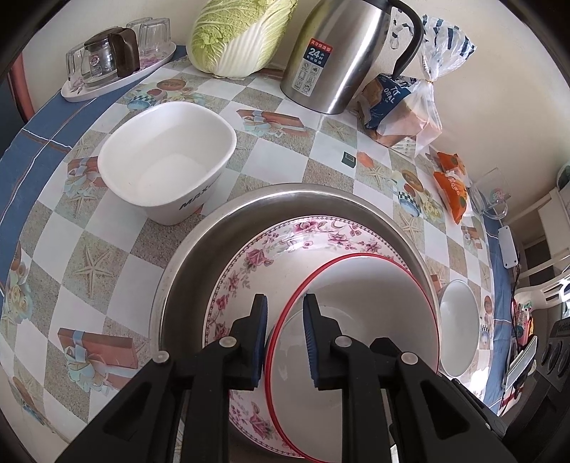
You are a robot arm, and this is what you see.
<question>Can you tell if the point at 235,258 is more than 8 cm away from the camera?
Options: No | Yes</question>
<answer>Yes</answer>
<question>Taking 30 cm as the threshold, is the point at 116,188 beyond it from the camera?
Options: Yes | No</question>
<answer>No</answer>
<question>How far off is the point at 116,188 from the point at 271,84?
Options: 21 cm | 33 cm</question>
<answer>33 cm</answer>
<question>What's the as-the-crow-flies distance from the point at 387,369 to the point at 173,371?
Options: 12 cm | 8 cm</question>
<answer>8 cm</answer>
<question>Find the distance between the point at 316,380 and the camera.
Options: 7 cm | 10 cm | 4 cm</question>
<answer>7 cm</answer>
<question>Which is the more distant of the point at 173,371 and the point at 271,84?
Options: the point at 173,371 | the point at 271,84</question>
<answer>the point at 271,84</answer>
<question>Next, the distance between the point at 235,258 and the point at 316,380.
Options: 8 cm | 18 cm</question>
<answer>8 cm</answer>
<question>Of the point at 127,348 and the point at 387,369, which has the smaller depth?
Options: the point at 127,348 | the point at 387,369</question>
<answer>the point at 387,369</answer>
